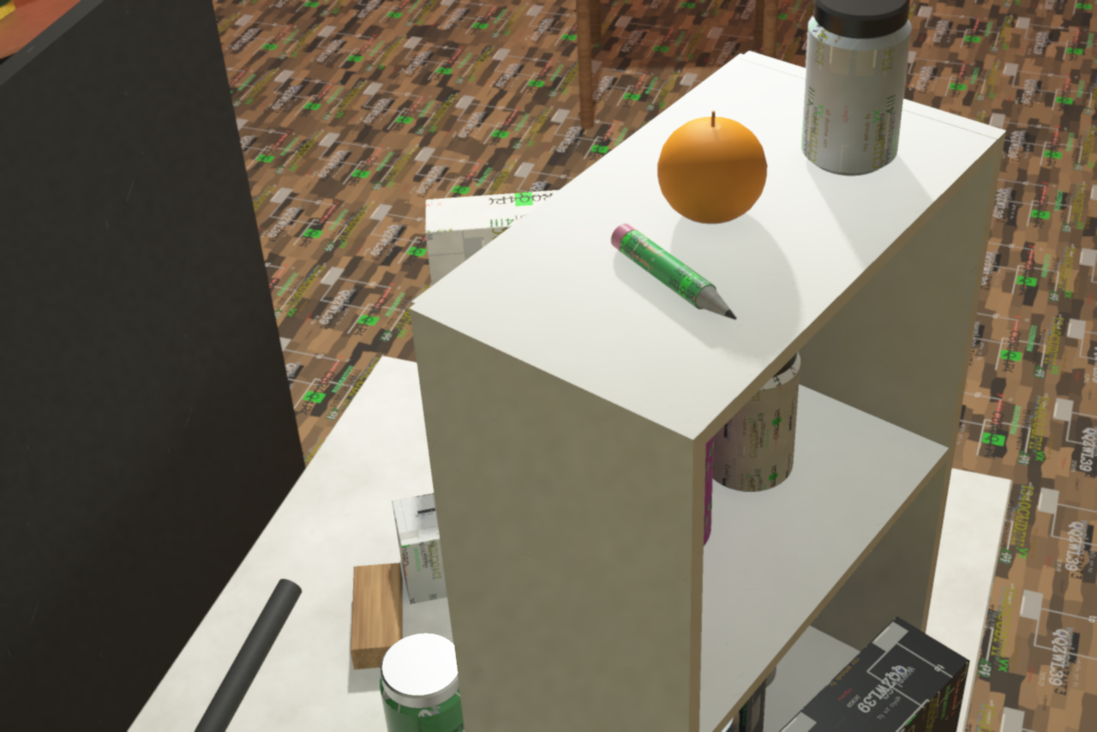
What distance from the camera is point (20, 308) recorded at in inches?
52.32

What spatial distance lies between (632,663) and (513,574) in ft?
0.305

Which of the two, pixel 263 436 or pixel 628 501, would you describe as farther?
pixel 263 436

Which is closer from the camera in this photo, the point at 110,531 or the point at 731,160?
the point at 731,160

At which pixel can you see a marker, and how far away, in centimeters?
(668, 270), 88.8 centimeters

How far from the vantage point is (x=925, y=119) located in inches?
40.40

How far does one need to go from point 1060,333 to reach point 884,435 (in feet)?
5.565

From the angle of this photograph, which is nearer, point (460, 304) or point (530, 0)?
point (460, 304)

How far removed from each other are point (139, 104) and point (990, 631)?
143.2cm

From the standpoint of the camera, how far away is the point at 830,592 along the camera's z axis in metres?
1.075

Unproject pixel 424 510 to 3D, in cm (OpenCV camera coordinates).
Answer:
(-11.3, 13.2, 143.6)

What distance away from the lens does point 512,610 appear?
1.006m

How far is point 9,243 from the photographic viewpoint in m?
1.299

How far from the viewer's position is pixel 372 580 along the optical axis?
144.2cm

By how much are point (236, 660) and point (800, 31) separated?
271.9cm

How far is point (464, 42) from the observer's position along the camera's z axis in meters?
3.685

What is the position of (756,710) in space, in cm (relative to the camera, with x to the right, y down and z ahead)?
(16.7, 27.7, 126.4)

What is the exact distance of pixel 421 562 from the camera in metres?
1.421
